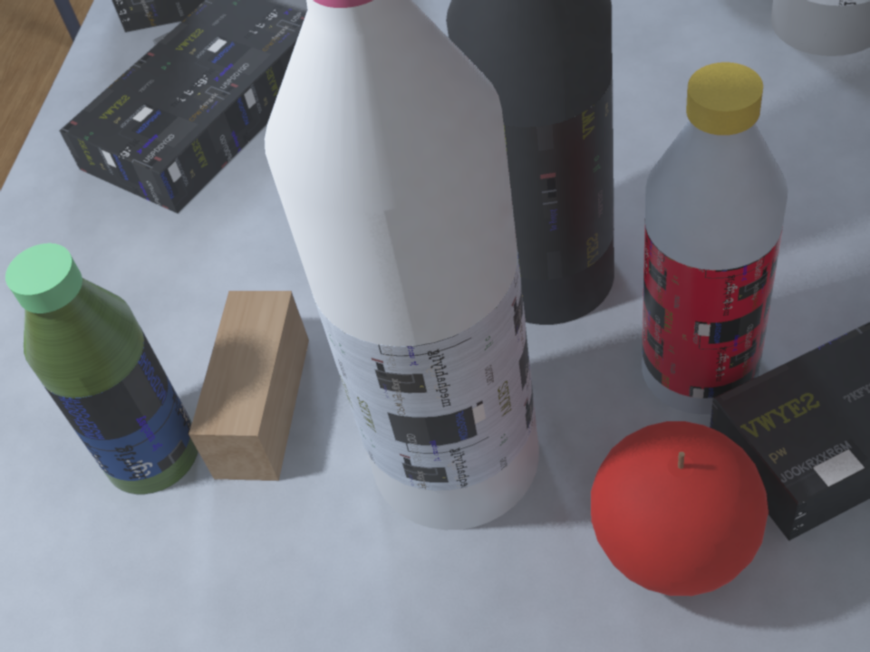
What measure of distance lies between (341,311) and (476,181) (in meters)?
0.082

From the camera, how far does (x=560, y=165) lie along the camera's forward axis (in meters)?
0.548

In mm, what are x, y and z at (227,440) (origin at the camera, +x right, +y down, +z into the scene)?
(-105, 58, 576)

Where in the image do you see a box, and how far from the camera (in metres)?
(188,101), 0.749 metres

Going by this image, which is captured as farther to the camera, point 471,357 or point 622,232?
point 622,232

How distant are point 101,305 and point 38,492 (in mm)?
151

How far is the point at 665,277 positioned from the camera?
0.525m

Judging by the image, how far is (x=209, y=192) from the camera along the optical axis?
0.748m

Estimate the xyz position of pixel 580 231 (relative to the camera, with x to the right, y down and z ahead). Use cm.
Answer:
(7.5, -4.9, 58.9)

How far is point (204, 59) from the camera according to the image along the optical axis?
0.774 m

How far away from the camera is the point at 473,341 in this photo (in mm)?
461

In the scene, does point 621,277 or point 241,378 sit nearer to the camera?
point 241,378

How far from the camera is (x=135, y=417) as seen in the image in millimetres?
561

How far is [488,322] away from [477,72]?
0.103m

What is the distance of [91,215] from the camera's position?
2.457 ft

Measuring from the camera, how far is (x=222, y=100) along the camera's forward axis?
2.445 ft

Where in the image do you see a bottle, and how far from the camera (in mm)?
(101, 372), 529 mm

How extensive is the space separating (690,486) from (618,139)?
0.304 metres

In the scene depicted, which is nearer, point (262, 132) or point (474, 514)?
point (474, 514)
